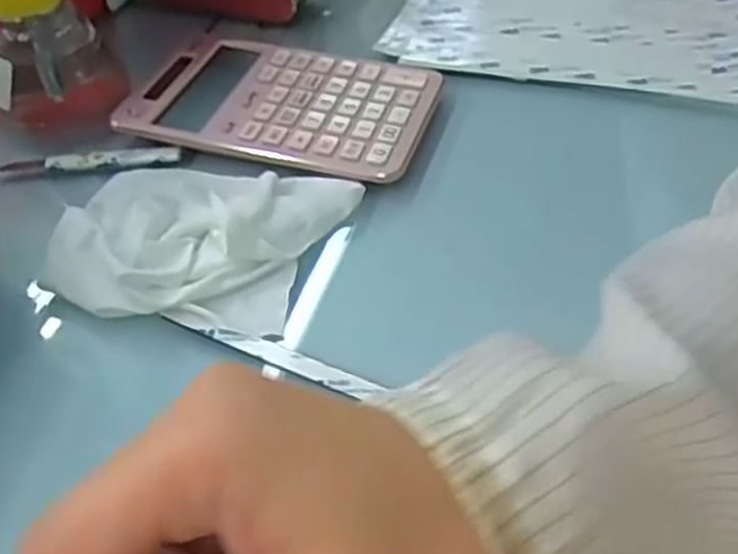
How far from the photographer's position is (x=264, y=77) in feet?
1.62

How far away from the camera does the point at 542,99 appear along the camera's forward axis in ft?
1.64

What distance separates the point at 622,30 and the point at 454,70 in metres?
0.12

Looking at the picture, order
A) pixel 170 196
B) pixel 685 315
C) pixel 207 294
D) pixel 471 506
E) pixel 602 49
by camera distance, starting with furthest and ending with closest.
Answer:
pixel 602 49 → pixel 170 196 → pixel 207 294 → pixel 685 315 → pixel 471 506

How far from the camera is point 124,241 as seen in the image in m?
0.41

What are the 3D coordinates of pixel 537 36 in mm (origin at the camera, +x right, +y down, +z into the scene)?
(112, -160, 532)

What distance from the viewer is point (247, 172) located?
45.0cm

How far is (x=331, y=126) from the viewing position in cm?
45.9

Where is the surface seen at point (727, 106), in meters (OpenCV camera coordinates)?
(0.208, -0.099, 0.461)

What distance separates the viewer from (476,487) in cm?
16.4

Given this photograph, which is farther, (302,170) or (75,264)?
(302,170)

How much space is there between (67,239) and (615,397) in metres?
0.30

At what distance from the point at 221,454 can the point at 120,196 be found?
1.012 ft

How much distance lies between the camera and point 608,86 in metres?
0.48

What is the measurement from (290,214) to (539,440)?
262 mm

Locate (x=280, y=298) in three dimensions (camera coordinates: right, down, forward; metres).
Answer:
(-0.042, 0.010, 0.385)

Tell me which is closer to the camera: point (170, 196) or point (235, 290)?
point (235, 290)

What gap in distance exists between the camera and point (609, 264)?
2.049ft

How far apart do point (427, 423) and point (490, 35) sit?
0.42 meters

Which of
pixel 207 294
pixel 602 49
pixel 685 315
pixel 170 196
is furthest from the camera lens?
pixel 602 49

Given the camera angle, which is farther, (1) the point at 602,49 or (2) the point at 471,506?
(1) the point at 602,49

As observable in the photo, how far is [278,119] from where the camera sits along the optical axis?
46.7 cm
